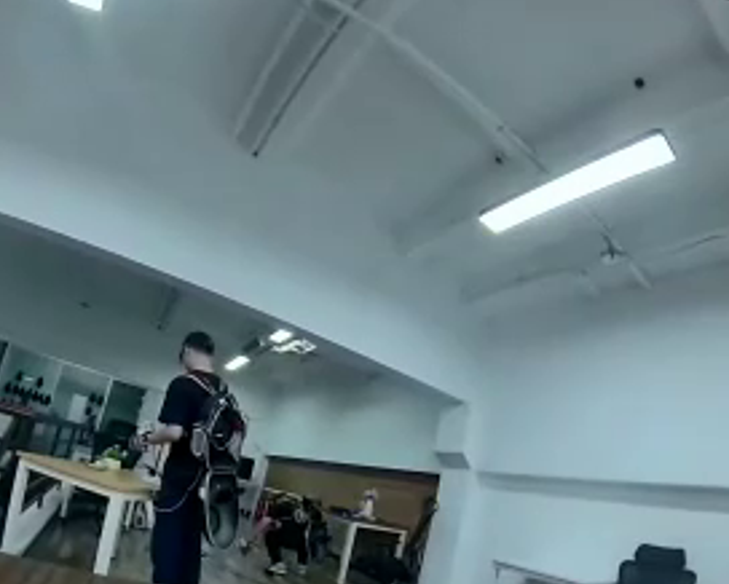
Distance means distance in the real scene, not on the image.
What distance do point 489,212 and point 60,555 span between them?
12.183 feet

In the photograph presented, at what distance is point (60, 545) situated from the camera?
213.5cm

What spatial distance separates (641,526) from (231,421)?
282.2 cm

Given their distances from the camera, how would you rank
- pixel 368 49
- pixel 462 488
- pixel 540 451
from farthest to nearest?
pixel 462 488, pixel 540 451, pixel 368 49

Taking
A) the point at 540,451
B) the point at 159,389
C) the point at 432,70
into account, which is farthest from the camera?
the point at 159,389

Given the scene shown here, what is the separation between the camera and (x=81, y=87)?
261.1 cm

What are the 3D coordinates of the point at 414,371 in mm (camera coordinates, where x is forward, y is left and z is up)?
(3541, -448, -687)

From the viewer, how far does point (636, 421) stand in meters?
2.559

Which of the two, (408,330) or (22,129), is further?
(408,330)

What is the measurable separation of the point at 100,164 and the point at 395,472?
4140mm

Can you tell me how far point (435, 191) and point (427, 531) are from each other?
3165 millimetres

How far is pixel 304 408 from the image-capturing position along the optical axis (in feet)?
18.846

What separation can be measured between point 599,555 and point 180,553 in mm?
2854

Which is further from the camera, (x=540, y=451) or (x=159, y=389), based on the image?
(x=159, y=389)

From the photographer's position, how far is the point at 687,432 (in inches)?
88.31

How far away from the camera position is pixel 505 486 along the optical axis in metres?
3.258

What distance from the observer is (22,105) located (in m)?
2.354

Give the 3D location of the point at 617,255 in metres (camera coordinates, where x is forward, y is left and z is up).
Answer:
(2.628, -1.706, 0.319)

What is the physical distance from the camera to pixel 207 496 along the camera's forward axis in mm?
1742

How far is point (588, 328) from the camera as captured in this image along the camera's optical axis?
326.5 cm

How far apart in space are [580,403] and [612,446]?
17.80 inches

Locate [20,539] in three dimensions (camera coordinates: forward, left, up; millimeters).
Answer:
(1741, 2288, -1481)

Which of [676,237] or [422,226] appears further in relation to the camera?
[422,226]
